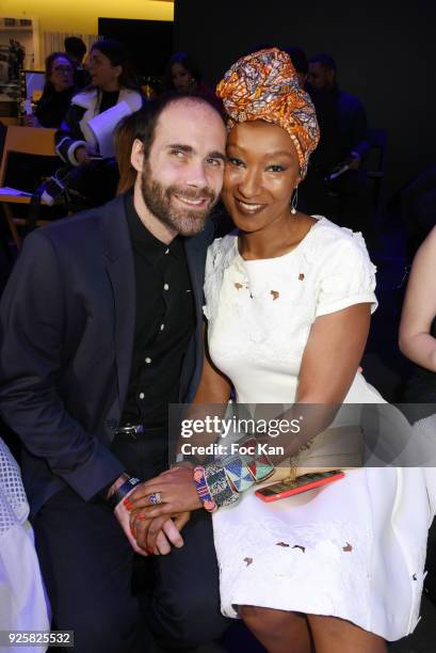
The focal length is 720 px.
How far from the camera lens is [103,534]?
199 cm

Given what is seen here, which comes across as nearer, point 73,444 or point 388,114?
point 73,444

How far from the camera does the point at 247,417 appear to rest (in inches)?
84.3

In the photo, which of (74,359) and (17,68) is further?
(17,68)

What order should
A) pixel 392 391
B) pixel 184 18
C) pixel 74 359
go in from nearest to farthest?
1. pixel 74 359
2. pixel 392 391
3. pixel 184 18

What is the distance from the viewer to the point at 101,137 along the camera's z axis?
15.4 ft

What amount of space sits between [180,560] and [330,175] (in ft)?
16.5

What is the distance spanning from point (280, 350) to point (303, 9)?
24.9ft

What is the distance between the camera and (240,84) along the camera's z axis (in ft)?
6.38

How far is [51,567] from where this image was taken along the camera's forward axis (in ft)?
6.16

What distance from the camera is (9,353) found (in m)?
1.90

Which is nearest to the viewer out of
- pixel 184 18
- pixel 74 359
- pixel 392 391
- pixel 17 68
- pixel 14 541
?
pixel 14 541

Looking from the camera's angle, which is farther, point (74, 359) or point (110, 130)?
point (110, 130)

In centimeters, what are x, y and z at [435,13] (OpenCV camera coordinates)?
(269, -386, 885)

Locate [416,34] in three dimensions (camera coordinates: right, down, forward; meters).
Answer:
(2.49, -3.66, 9.00)

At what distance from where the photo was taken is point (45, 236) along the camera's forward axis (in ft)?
6.23

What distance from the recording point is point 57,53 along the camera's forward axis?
21.7ft

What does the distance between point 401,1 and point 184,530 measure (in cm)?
849

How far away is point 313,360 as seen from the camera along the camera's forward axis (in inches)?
74.5

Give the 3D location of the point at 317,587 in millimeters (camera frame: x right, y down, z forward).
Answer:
(226, 593, 1630)

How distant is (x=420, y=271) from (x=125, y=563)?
1245 millimetres

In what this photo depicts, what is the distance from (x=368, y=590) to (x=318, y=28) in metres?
8.24

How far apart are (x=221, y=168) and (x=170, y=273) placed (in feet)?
1.14
